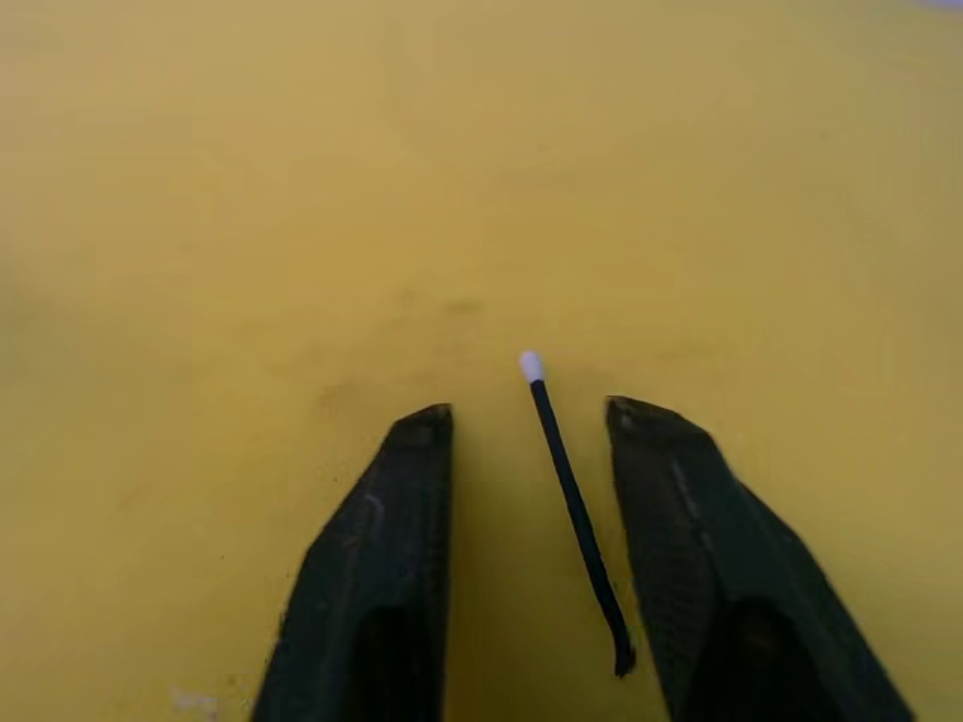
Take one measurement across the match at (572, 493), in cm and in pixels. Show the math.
Real size ≈ 5.7 cm
Edge pixels: (529, 351), (628, 672)
Size in pixels = √((628 - 529)² + (672 - 351)²) = 336 px
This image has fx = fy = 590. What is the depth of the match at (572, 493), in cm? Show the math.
Distance = focal length × real size / size in pixels = 590 × 5.7 / 336 = 10.0 cm
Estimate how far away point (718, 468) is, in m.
0.07
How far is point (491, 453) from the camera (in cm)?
10.3
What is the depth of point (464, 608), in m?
0.09
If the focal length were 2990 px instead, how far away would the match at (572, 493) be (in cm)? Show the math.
Distance = focal length × real size / size in pixels = 2990 × 5.7 / 336 = 50.7 cm
